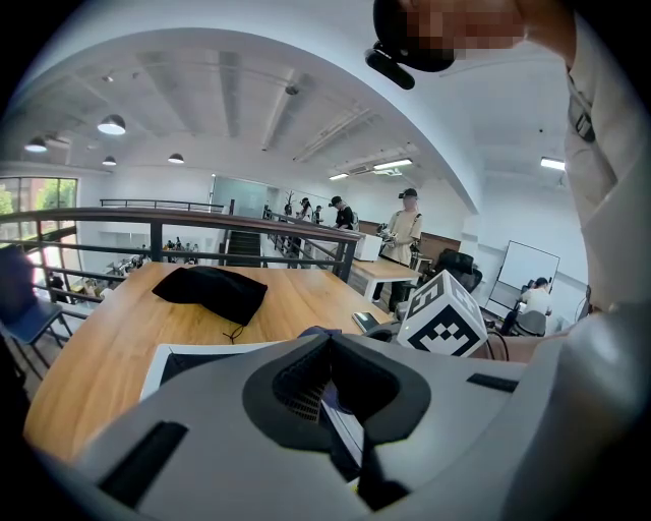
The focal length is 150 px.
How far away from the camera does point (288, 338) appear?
1.201 feet

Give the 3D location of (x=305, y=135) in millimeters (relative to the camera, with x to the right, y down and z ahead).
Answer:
(-601, -3524, 3650)

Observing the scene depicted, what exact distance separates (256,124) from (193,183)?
9.160ft

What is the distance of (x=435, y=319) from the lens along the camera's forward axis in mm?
114

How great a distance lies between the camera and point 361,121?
2470 millimetres

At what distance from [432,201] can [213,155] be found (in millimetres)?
6759

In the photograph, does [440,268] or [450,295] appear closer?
[450,295]

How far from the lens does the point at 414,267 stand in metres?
3.447

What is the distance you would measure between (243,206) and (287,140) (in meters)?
2.697

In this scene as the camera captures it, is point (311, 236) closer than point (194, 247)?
Yes

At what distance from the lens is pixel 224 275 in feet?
1.524

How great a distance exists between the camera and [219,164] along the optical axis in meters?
3.926

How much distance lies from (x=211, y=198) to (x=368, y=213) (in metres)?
5.415

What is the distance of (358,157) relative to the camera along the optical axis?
4.131 m

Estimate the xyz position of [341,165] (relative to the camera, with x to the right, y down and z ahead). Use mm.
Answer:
(489, -3194, 4707)

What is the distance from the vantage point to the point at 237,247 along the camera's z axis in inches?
181.57

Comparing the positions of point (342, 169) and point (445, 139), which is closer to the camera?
point (445, 139)

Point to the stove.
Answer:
(202, 361)
